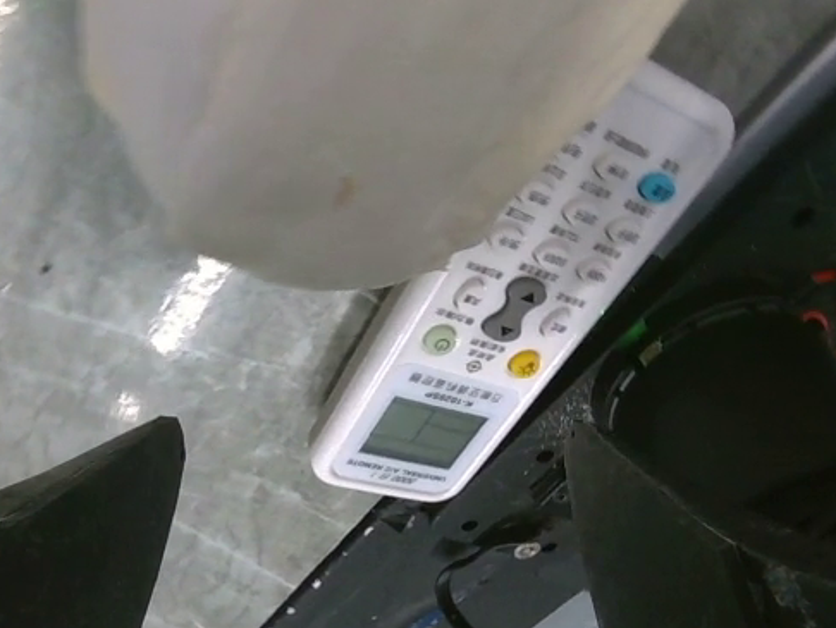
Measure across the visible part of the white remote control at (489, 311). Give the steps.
Real size ≈ 13.0 cm
Opposite edges: (349, 488), (677, 78)
Size in the image = √((677 - 349)² + (488 - 78)²) = 525 px
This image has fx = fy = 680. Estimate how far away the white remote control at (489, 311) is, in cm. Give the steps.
Distance = focal length × real size / size in the image = 680 × 13.0 / 525 = 16.8 cm
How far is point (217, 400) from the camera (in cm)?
19.3
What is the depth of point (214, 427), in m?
0.200
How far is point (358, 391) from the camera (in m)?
0.172
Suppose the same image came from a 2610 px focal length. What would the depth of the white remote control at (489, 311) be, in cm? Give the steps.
Distance = focal length × real size / size in the image = 2610 × 13.0 / 525 = 64.6 cm
